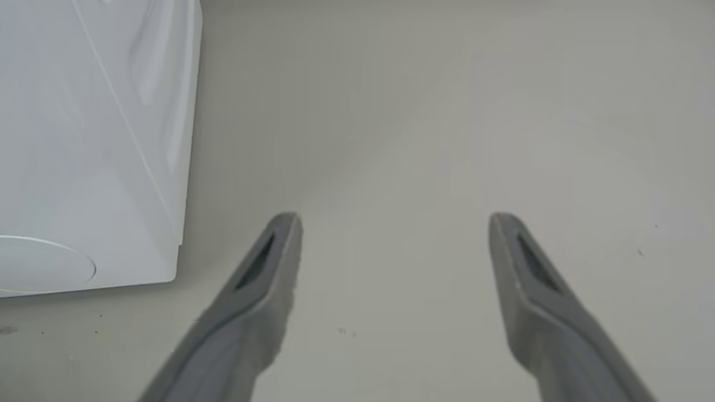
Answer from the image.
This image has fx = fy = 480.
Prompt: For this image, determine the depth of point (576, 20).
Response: 85.1cm.

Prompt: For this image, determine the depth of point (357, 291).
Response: 52.2cm.

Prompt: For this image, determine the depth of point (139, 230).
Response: 40.9cm.

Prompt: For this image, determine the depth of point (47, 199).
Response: 35.6cm.

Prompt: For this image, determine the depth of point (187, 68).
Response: 63.9cm.

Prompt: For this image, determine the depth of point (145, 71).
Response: 44.3cm.

